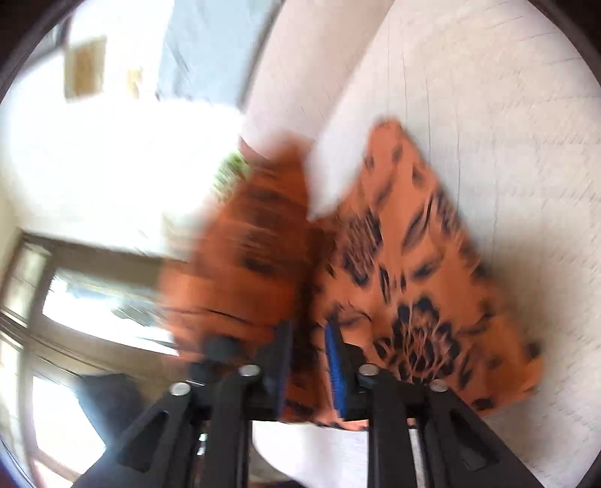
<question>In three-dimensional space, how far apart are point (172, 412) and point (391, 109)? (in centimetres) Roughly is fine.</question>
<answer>Approx. 31 centimetres.</answer>
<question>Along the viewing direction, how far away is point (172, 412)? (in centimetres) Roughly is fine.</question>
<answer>Approx. 5 centimetres.</answer>
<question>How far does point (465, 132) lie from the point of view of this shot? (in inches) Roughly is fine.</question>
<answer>Approx. 5 inches.</answer>
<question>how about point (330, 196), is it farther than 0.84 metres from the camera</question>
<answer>No.</answer>
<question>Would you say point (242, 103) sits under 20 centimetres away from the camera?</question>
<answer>No.</answer>
